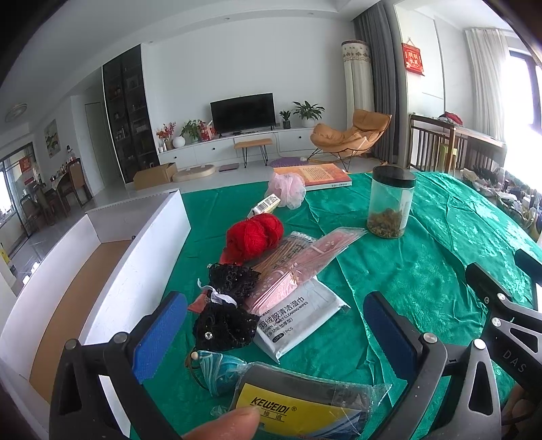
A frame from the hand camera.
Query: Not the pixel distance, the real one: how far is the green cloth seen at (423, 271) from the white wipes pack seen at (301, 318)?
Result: Best guess: 22.1 cm.
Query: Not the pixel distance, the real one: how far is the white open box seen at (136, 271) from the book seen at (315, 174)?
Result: Best guess: 51.7 cm.
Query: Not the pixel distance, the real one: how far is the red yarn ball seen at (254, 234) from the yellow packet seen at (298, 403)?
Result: Best guess: 23.8 cm.
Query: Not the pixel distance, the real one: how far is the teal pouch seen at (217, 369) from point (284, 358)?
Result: Best guess: 7.8 cm.
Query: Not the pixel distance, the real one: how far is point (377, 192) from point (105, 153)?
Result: Best guess: 469.3 cm.
